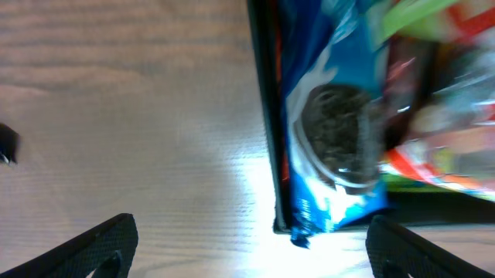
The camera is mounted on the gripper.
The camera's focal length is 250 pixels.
| L/R of the Oreo packet seen at (334, 55) w.r.t. gripper | right |
| gripper advance to level with the Oreo packet seen at (334, 55) | 1.6cm |
| TCP vertical move in camera frame for the Oreo packet seen at (334, 55) | up |
